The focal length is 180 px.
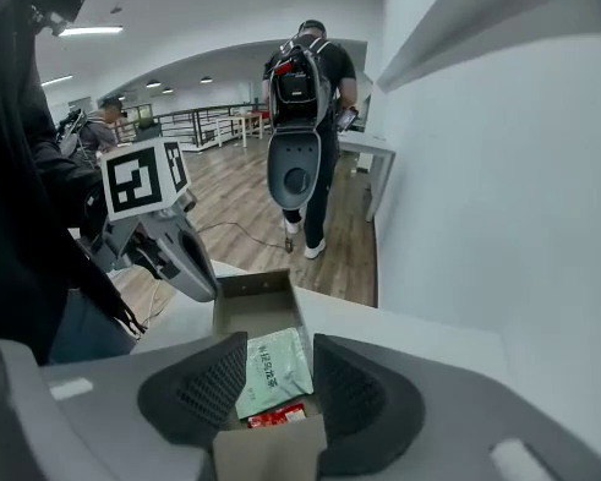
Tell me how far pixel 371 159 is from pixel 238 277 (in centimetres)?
327.5

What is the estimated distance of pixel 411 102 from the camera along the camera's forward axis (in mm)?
1100

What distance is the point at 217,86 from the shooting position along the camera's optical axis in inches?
156.60

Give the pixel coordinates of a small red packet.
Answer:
[277, 415]

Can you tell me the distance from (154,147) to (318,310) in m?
0.29

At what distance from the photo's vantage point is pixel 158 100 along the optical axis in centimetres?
355.0

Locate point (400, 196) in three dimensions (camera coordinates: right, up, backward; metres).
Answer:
(0.685, 0.298, -1.177)

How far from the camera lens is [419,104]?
0.95m

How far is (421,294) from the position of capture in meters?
0.64

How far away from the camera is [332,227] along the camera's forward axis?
1798 millimetres

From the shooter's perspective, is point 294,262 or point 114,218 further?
point 294,262

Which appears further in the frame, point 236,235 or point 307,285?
point 236,235

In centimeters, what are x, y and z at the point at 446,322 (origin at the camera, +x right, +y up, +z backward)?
(42.6, -23.3, -44.2)

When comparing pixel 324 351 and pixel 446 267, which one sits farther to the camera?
pixel 446 267

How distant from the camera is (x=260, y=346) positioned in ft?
0.71

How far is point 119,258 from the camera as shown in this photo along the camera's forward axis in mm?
149

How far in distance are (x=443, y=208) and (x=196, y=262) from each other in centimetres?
80.4

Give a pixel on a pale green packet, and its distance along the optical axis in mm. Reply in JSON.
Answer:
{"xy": [277, 373], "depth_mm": 187}

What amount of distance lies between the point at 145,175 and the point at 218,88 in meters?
6.13
